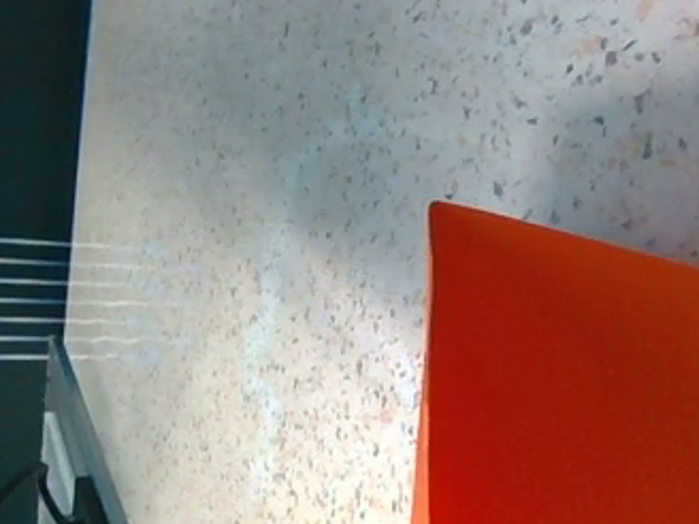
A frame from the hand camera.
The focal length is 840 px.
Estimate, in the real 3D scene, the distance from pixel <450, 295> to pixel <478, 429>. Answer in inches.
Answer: Roughly 0.9 in.
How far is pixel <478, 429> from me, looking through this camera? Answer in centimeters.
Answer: 13.0 cm, roughly.
